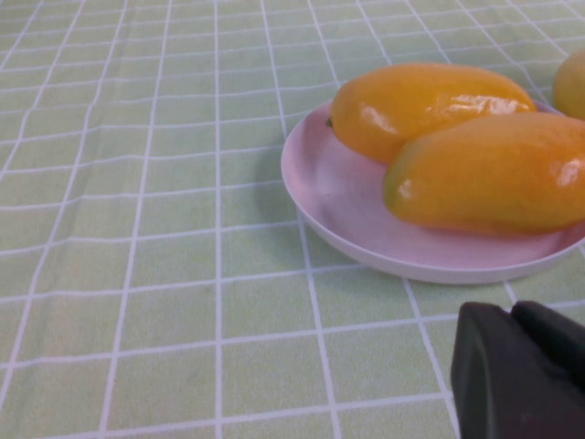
### Measure the straight-line distance from point [415, 407] to point [505, 171]. Report lengths in centimeters. Answer in a sentence.
The distance separating point [415, 407] and point [505, 171] is roughly 11.7 cm.

### Measure the straight-line distance from point [226, 267] to point [578, 382]. Report lengths in centimeters. Answer in a sentence.
The distance separating point [226, 267] and point [578, 382] is roughly 23.4 cm.

### Measure the straight-line distance from point [162, 99] to point [386, 337]. Report lengths in centimeters. Answer in a sentence.
The distance separating point [162, 99] and point [386, 337] is roughly 28.0 cm.

### Point [226, 267] and point [162, 99]: which is further from the camera? Answer in a sentence.
Measured from the camera, the farther of point [226, 267] and point [162, 99] is point [162, 99].

### Point [420, 58] or point [505, 171]: which one is nearer the camera? Answer in a sentence.
In this photo, of point [420, 58] and point [505, 171], the one closer to the camera is point [505, 171].

### Pick the nearer of point [386, 337] and point [578, 382]. Answer in a sentence.
Measured from the camera, the closer of point [386, 337] and point [578, 382] is point [578, 382].

